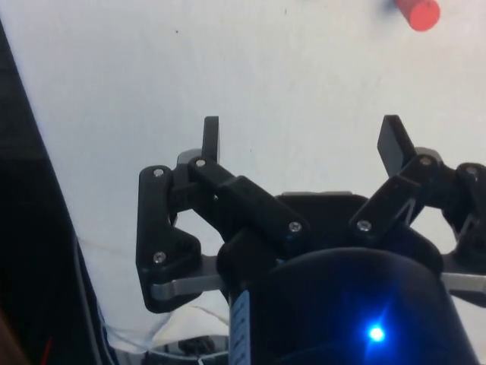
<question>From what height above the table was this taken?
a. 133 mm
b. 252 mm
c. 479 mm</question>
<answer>c</answer>
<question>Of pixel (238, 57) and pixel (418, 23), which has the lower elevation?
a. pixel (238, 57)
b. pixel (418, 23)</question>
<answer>a</answer>
